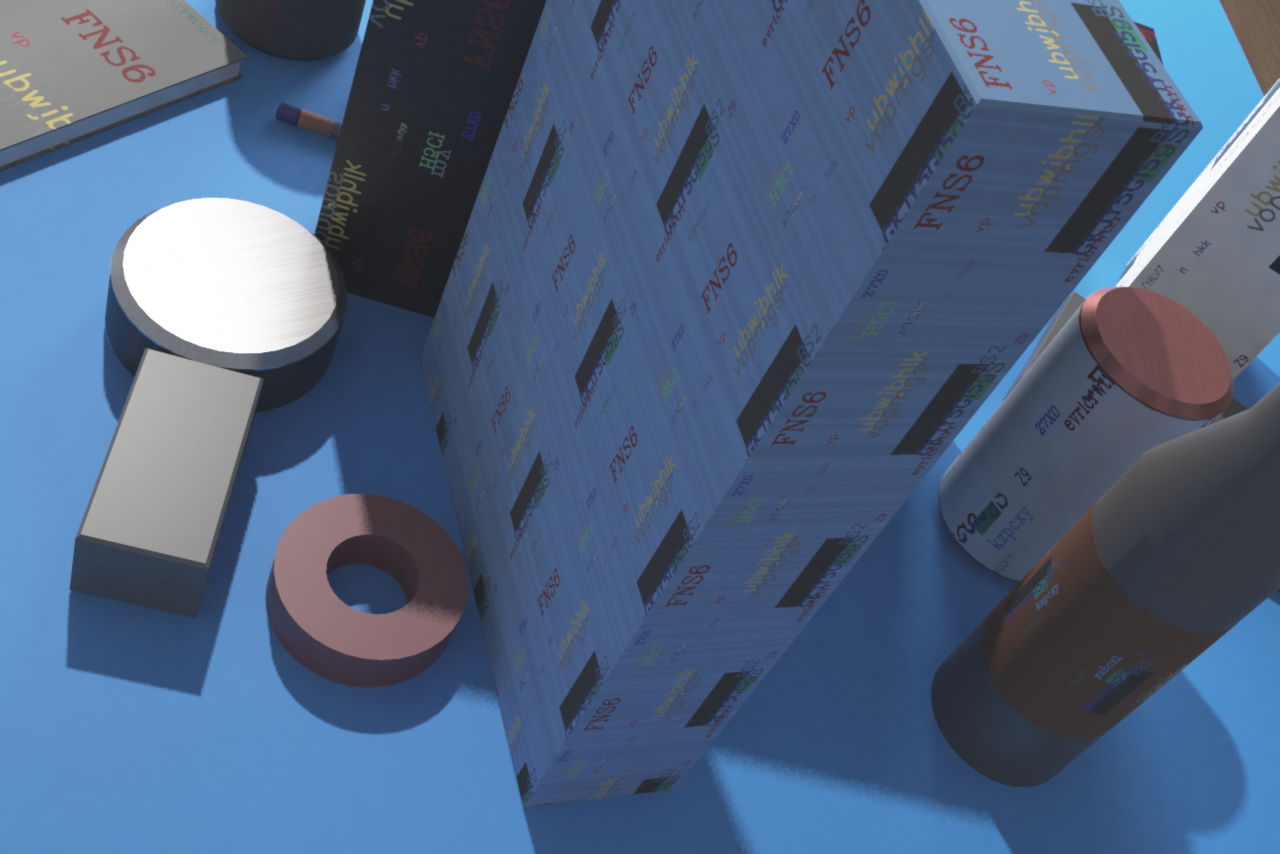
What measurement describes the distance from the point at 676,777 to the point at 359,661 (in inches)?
4.50

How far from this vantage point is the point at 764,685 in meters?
0.57

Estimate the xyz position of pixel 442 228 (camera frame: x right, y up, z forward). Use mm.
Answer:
(-76, 77, 587)

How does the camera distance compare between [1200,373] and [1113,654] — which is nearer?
[1113,654]

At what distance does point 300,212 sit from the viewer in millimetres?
637

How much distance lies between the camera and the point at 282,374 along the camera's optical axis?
0.55 metres

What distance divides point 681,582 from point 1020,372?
0.37m

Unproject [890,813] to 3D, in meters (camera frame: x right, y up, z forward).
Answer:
(0.091, -0.140, 0.550)

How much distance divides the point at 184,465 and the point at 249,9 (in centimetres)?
26.2

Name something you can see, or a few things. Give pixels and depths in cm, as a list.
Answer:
- box (750,326): 36.0 cm
- can (228,294): 55.0 cm

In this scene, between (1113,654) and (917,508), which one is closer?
(1113,654)

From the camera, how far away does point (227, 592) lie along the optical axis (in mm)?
515

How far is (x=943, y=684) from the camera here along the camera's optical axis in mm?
582

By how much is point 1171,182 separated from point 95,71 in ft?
1.96

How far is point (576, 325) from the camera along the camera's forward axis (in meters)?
0.46

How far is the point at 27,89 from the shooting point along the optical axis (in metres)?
0.61

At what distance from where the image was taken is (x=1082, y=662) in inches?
20.39

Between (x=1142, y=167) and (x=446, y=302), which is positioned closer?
(x=1142, y=167)
